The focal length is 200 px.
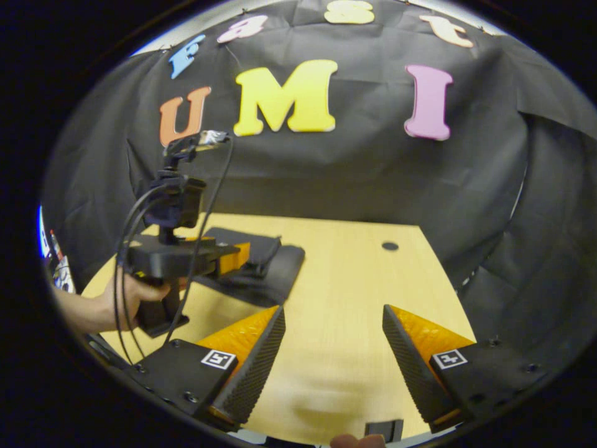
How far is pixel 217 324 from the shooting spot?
13.46 inches

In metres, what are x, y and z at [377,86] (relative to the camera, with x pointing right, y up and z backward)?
(0.207, 0.472, -0.423)

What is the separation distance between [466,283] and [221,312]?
939 mm

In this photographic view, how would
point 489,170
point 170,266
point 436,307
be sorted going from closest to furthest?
point 170,266 < point 436,307 < point 489,170

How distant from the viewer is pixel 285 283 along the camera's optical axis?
1.399 feet

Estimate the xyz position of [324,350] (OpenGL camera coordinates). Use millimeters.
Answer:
(34, -255, -287)

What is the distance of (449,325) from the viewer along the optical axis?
27.0 cm

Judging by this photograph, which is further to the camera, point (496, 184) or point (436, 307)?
point (496, 184)

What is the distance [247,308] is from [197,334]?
0.14 m

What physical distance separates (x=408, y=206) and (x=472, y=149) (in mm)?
329

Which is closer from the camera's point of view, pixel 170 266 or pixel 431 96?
pixel 170 266

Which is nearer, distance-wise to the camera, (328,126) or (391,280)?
(391,280)

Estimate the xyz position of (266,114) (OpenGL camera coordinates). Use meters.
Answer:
(-0.125, 0.411, -0.573)

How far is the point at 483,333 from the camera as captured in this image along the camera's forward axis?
1.526 ft

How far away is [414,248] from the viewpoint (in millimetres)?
529

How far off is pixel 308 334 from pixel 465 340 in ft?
1.04

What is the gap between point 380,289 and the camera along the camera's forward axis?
40.9 cm

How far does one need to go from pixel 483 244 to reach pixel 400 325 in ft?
2.73

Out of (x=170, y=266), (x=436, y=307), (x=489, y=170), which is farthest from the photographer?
(x=489, y=170)

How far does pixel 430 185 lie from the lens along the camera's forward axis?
0.54m

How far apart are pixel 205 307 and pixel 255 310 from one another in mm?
122

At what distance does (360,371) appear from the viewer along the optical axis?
0.24m

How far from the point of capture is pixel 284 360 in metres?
0.27
